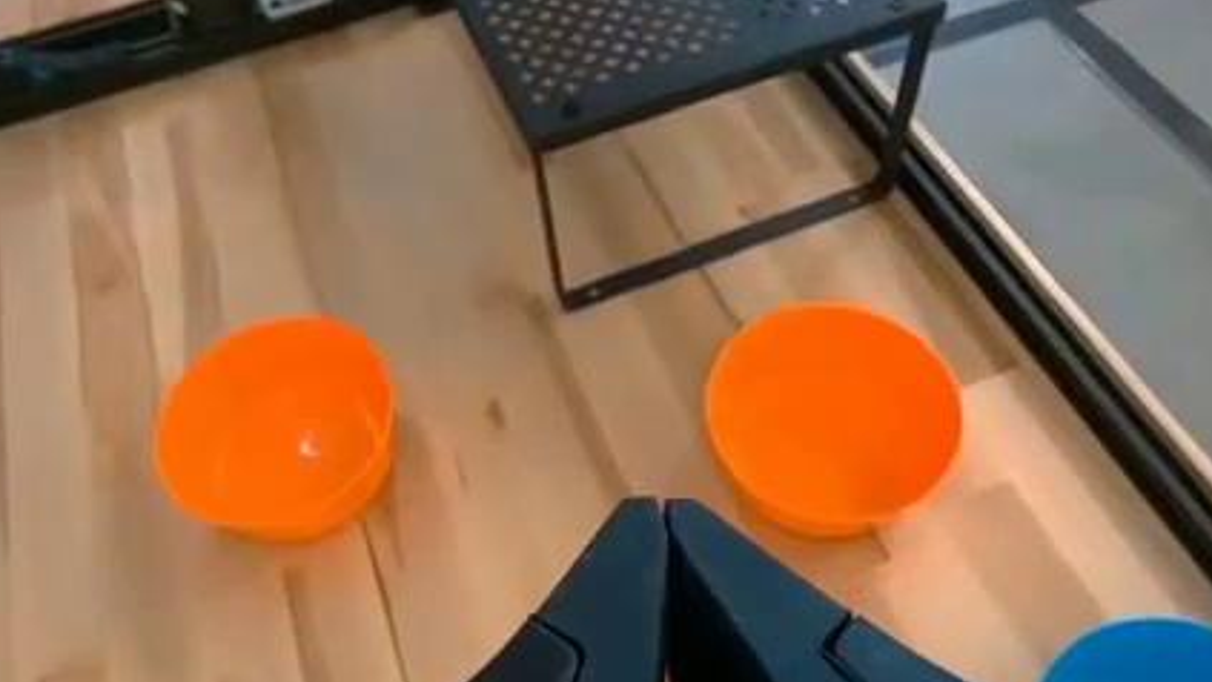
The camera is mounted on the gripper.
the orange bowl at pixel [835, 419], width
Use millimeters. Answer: Somewhere near 115 millimeters.
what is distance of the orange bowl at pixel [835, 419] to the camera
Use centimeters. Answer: Roughly 47.9 centimeters from the viewpoint.
